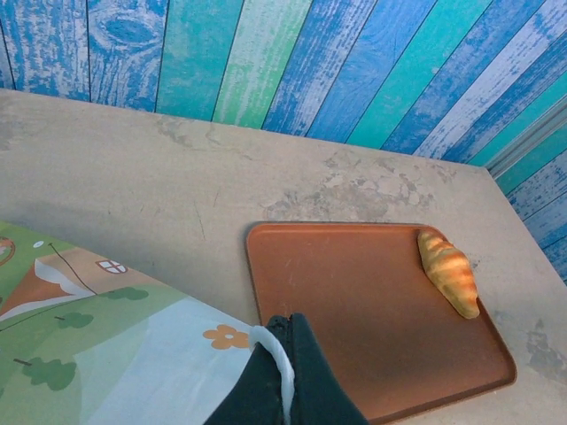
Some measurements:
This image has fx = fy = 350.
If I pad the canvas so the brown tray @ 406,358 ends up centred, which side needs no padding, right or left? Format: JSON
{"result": "left"}
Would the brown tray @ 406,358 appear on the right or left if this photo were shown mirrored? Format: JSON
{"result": "left"}
